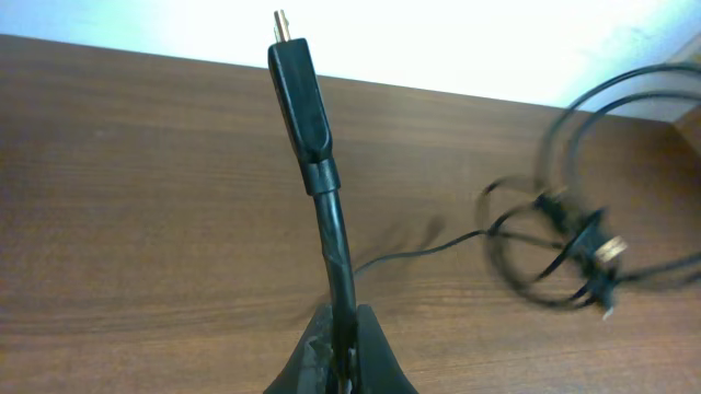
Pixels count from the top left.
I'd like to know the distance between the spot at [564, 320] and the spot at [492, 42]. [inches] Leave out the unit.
18.4
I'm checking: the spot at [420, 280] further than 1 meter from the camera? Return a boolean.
false
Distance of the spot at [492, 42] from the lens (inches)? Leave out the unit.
24.6
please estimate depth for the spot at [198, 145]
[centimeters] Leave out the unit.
48.4
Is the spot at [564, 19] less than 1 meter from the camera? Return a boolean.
true
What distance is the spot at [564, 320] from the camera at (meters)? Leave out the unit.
0.488
